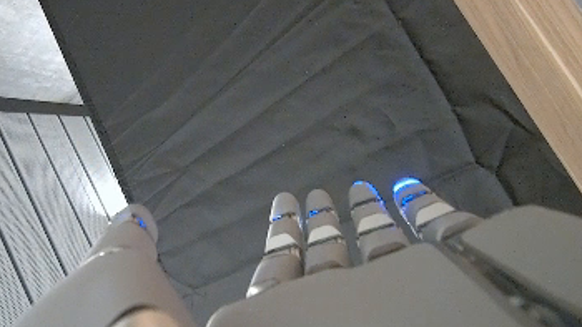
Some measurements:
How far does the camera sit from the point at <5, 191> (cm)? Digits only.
133.6

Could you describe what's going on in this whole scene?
A pale grey robot hand with blue lights on its fingers reaches in from the bottom of the view. Beyond it is a large, dark grey creased surface that looks like fabric. A light brown wooden-looking strip runs along the upper right, and a paler area with dark lines is on the left.

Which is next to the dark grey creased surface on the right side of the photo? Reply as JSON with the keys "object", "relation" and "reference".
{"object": "light brown wooden-looking strip", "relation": "next to", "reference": "dark grey creased surface"}

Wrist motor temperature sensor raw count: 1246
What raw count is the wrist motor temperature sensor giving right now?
1246 counts

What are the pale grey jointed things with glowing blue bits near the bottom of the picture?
They are the fingers of a robot hand.

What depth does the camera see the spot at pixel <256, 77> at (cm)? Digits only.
85.1

